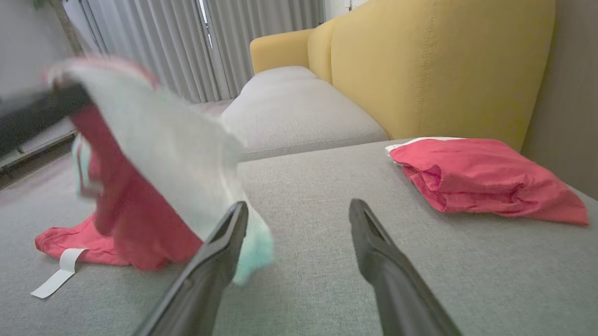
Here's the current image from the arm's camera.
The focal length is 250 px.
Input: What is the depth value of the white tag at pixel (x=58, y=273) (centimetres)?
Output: ~24.5 centimetres
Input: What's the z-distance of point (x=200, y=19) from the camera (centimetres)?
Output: ~323.9 centimetres
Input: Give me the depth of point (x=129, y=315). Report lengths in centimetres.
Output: ~19.4 centimetres
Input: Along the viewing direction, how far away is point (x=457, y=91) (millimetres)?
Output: ~554 millimetres
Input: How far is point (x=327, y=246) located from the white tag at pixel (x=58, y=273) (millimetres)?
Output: ~283 millimetres
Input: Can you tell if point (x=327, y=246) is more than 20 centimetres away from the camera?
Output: yes
